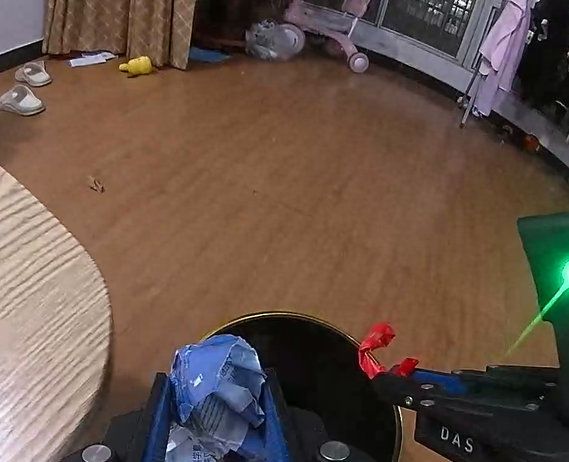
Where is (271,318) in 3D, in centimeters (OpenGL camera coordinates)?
(-1.3, -9.4, -40.0)

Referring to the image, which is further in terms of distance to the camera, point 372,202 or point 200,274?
point 372,202

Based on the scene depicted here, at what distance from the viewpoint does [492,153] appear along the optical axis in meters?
2.034

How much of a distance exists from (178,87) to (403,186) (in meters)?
0.983

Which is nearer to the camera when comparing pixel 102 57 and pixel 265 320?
pixel 265 320

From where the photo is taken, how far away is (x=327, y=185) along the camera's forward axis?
1.134 metres

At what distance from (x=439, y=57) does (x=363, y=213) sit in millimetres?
2329

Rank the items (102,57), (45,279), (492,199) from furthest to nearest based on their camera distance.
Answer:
(102,57) → (492,199) → (45,279)

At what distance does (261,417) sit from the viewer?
10.2 cm

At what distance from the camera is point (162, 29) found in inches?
60.54

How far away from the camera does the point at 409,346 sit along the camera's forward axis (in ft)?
2.476

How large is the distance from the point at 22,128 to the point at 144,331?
0.942 metres

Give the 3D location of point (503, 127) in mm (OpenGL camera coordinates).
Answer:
(1794, 883, -2599)

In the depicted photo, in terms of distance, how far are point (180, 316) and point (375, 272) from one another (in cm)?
48.2

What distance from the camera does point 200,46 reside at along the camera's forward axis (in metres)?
1.997

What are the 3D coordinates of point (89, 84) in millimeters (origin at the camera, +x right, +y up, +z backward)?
(-800, 672, -1385)

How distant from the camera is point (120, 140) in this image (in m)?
1.069

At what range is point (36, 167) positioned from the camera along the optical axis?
0.885 m

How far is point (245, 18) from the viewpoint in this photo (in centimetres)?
201.4

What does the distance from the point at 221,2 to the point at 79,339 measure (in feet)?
7.434

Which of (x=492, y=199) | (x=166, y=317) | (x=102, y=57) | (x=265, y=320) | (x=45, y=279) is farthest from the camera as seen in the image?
(x=102, y=57)

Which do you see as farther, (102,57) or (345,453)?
(102,57)

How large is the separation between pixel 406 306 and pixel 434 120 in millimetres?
1632
